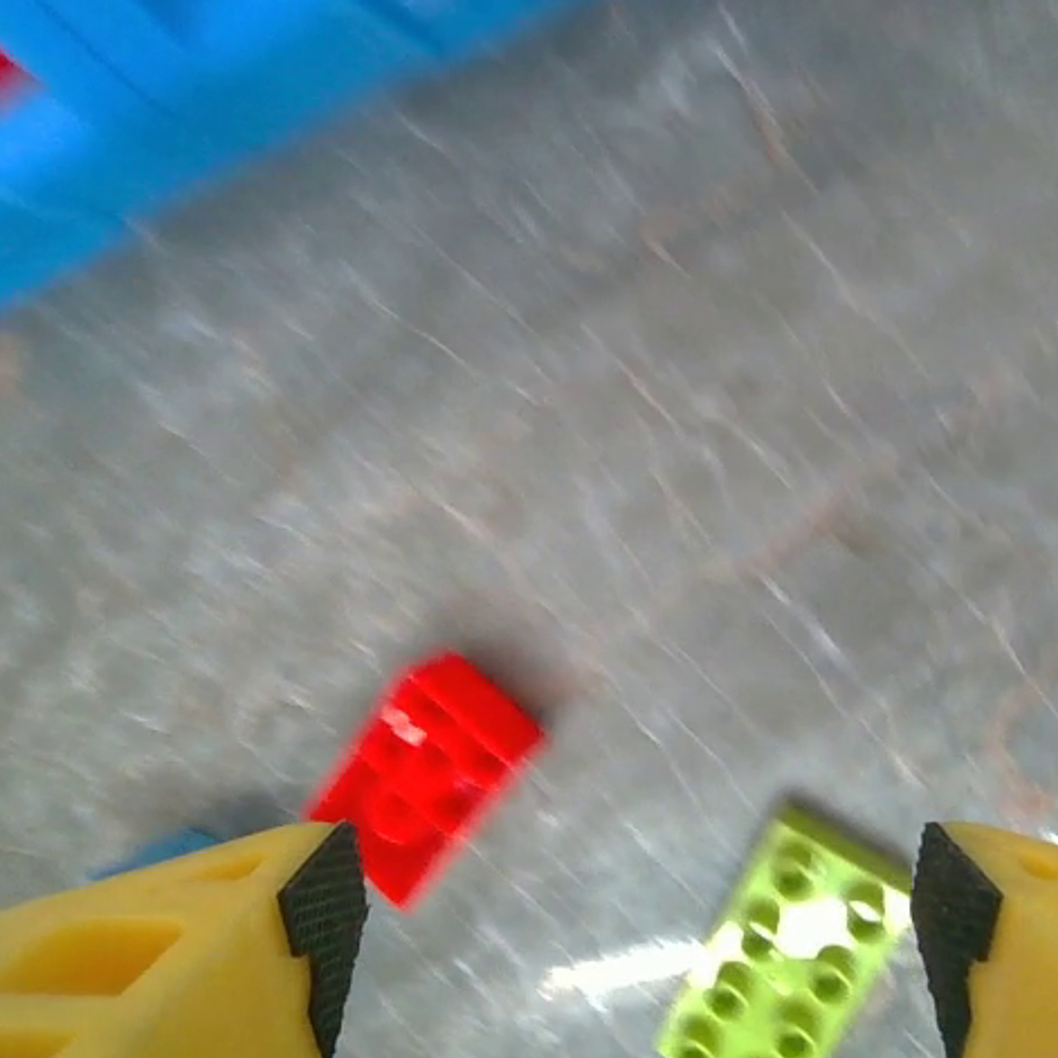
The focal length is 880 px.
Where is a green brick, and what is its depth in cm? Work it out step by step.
Location: (816, 915)
Edges: (717, 928), (859, 1005)
Span in the image = √((859 − 717)² + (1005 − 928)²) = 162 px
Real span ≈ 3.2 cm
Depth = focal length × real span / span in the image = 880 × 3.2 / 162 = 17.4 cm
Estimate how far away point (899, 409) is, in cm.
17.5
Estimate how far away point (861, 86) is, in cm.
17.1
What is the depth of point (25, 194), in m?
0.17
